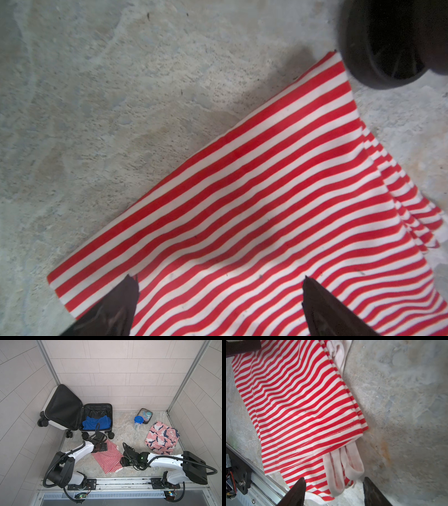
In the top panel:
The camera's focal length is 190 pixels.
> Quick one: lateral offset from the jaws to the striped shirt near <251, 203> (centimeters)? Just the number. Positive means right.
2.1
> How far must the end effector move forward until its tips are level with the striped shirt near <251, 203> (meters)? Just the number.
0.039
